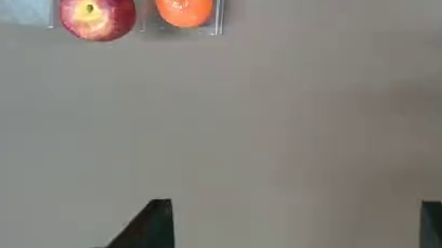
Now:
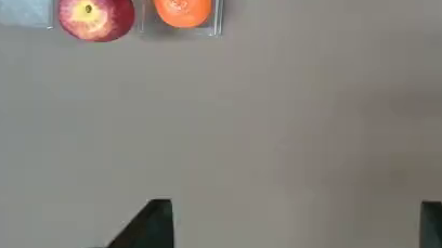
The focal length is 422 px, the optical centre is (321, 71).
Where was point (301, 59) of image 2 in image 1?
[302, 58]
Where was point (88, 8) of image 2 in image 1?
[89, 7]
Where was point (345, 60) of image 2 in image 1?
[346, 60]
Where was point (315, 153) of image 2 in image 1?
[316, 153]
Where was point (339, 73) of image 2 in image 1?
[340, 73]
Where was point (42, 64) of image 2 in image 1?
[43, 63]
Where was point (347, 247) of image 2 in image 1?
[347, 247]
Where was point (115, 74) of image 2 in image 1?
[116, 73]
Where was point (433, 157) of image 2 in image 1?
[434, 157]
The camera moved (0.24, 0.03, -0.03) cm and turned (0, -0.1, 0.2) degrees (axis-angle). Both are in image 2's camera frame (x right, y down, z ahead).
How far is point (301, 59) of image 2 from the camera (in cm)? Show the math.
Same point in image 1: (302, 58)
Lens distortion: small
With the camera's turn undone = (302, 58) rotated by (0, 0.1, -0.2) degrees = (303, 58)
Disparity in x = 303 - 301 = 2 px, too small to triangulate
Estimated depth ~ 64.6 cm
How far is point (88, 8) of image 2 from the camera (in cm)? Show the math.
Same point in image 1: (89, 7)
Lens distortion: small
With the camera's turn undone = (89, 7) rotated by (0, 0.1, -0.2) degrees = (90, 8)
Disparity in x = 90 - 88 = 2 px, too small to triangulate
Estimated depth ~ 48.5 cm
